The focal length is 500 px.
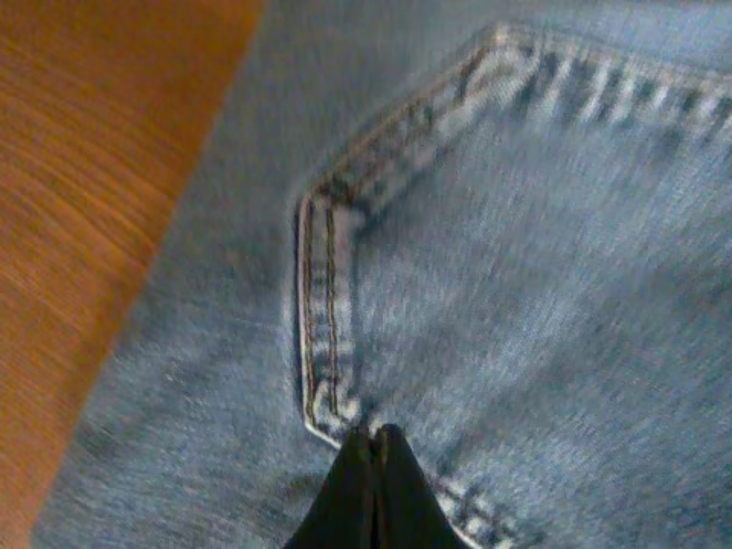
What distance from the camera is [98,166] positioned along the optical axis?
0.20 m

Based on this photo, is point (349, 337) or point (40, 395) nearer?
point (349, 337)

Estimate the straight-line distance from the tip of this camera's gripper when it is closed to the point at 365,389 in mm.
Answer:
50

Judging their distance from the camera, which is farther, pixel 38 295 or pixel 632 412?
pixel 38 295

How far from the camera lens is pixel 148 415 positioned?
157 mm

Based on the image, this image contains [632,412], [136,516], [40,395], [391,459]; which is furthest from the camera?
[40,395]

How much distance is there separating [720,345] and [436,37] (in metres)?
0.12

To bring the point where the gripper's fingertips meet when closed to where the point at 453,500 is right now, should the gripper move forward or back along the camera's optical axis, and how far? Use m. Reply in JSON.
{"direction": "forward", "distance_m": 0.041}

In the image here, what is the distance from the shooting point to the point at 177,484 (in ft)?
0.50

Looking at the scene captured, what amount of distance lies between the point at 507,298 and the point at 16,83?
0.21 metres

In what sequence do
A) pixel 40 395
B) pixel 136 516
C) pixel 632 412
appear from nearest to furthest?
pixel 632 412 < pixel 136 516 < pixel 40 395

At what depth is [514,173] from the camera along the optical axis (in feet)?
0.48

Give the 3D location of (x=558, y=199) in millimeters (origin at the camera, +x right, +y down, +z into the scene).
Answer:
(56, -22, 142)

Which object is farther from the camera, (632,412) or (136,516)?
(136,516)

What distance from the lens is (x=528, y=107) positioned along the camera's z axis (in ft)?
0.47

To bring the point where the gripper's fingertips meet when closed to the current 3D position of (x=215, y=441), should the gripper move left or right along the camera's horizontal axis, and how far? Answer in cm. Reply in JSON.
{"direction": "left", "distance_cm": 4.7}

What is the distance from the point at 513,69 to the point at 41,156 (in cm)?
18.3

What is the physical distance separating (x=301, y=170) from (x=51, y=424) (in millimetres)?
139

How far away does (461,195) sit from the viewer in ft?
0.48

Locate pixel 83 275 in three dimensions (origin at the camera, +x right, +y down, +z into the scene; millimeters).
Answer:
(-109, 0, 194)

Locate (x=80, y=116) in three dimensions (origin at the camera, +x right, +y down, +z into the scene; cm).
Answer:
(-11.4, -6.3, 20.0)

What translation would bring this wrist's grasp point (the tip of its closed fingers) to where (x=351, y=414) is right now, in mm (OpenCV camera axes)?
(-6, 7, 49)

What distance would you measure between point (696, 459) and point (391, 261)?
9.8 cm

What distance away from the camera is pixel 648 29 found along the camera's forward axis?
0.448ft

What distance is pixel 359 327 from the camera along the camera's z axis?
0.15 meters

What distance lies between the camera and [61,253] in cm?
19.6

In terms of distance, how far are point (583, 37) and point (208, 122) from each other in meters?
0.13
